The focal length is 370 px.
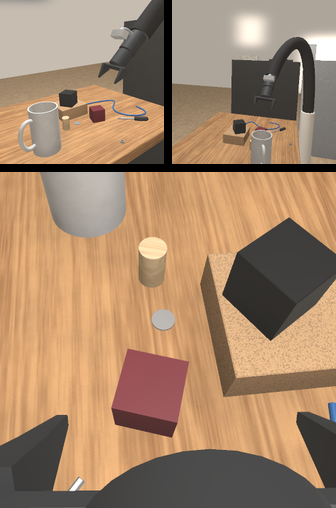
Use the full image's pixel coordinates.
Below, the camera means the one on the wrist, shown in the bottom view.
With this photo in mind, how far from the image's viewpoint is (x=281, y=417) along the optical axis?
267 millimetres

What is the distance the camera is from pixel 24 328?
0.933ft

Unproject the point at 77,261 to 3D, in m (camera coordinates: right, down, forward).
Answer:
(-0.079, -0.068, 0.317)

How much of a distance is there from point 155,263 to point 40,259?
4.18 inches

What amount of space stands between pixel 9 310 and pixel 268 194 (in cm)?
26.8

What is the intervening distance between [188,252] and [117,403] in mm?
166

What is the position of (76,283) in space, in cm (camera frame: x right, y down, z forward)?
(-7.7, -4.7, 30.7)

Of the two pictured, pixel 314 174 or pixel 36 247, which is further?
pixel 314 174

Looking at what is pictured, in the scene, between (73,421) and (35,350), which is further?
(35,350)

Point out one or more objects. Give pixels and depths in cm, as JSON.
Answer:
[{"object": "coin", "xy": [163, 320], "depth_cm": 29.4}, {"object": "cube", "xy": [150, 392], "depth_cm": 22.6}, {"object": "box", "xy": [293, 352], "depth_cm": 24.6}, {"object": "cylinder", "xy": [152, 261], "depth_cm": 28.0}]

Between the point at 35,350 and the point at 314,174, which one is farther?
the point at 314,174

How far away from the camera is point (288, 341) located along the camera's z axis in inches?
9.83

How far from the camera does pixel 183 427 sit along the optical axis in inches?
10.18

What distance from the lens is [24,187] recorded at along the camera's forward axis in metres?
0.353

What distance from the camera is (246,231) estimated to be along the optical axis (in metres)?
0.345

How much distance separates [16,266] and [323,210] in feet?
0.958

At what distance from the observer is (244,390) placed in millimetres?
262

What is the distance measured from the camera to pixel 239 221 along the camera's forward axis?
0.351 meters
